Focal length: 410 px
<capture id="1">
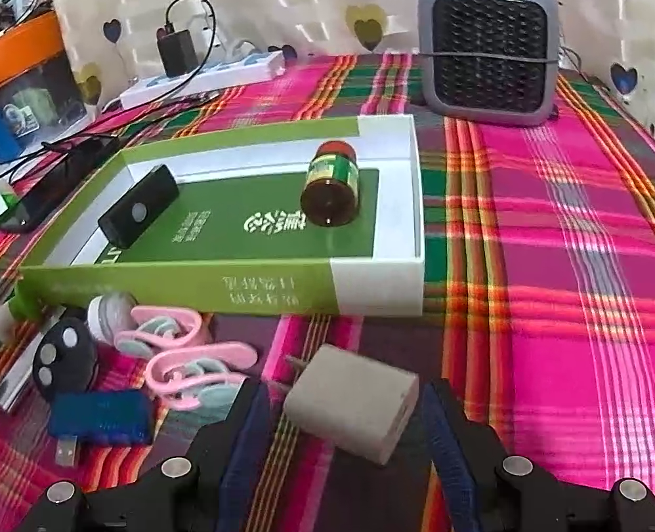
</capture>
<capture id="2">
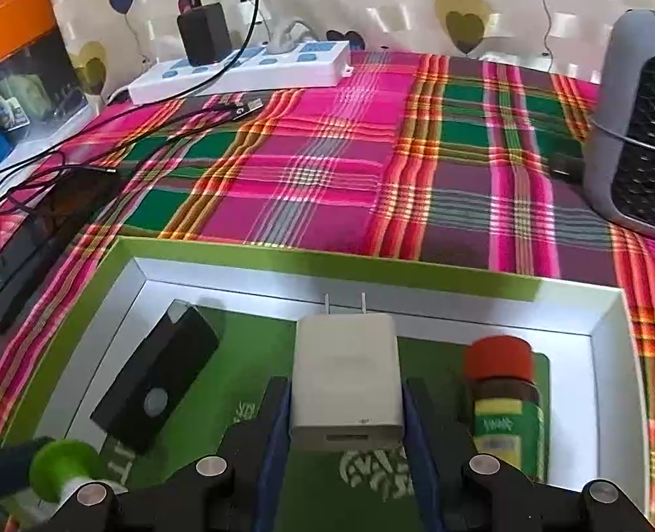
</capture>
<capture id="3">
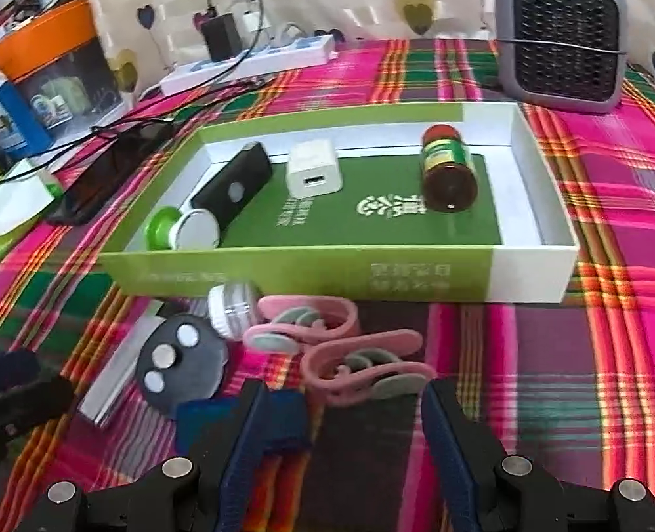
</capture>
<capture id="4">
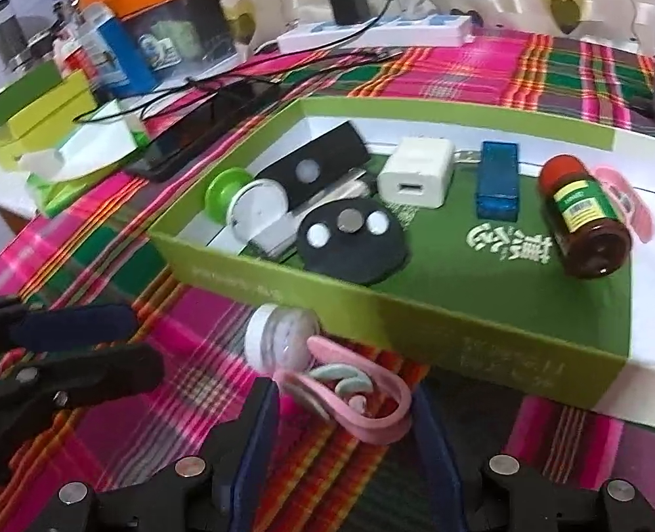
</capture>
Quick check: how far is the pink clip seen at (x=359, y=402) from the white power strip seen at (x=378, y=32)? Approximately 44.8 cm.
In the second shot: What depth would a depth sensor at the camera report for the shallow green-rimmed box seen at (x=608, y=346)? Approximately 13.4 cm.
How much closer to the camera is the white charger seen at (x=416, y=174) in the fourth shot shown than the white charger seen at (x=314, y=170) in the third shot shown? 5.2 cm.
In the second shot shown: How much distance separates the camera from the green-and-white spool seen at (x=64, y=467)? Approximately 10.4 cm.
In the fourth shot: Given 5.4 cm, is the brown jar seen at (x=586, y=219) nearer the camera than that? No.
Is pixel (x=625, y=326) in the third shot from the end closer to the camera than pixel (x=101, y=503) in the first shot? No.
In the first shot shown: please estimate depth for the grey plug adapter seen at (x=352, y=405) Approximately 13.0 cm.
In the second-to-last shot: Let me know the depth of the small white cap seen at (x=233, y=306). Approximately 16.9 cm.
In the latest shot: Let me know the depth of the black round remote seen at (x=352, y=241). Approximately 17.0 cm.
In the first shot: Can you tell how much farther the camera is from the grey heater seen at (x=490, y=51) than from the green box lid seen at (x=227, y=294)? Approximately 8.7 cm.
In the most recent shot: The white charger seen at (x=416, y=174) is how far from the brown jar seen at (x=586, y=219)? Approximately 8.4 cm.
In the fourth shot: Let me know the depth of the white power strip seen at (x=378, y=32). Approximately 42.6 cm.
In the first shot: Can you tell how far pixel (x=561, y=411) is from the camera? Approximately 13.1 cm.
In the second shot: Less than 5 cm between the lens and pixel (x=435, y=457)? No.
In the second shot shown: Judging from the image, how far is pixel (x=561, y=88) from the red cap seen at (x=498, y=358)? Approximately 34.2 cm.
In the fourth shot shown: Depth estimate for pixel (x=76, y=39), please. Approximately 54.0 cm.
